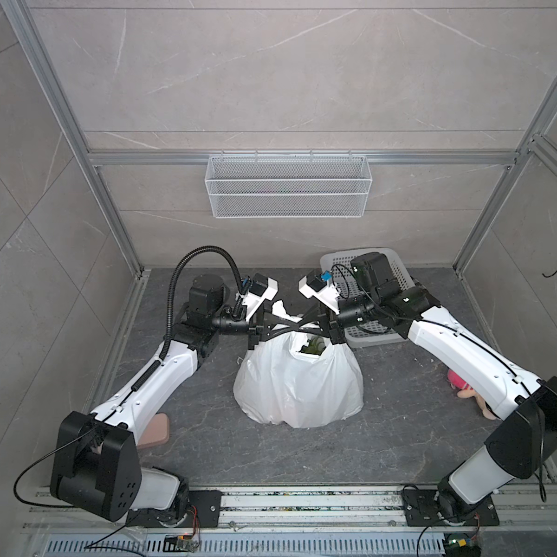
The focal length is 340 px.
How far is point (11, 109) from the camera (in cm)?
69.4
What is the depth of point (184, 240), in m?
1.167
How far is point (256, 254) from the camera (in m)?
1.213
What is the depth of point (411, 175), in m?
0.999
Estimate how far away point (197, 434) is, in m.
0.861
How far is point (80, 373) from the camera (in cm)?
95.8
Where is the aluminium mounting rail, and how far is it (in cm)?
(314, 521), 74.3 cm
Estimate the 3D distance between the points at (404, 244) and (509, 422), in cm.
82.5
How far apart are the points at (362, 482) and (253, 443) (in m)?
0.274
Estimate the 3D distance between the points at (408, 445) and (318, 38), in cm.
96.8
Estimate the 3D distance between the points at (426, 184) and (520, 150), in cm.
24.3
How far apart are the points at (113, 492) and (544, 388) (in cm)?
56.5
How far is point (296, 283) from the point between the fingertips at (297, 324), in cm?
9.9
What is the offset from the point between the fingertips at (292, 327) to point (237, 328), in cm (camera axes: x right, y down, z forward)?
-10.9, -0.3, -4.4
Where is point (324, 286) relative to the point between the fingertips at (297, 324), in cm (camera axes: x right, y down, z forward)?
4.7, -7.6, -7.6
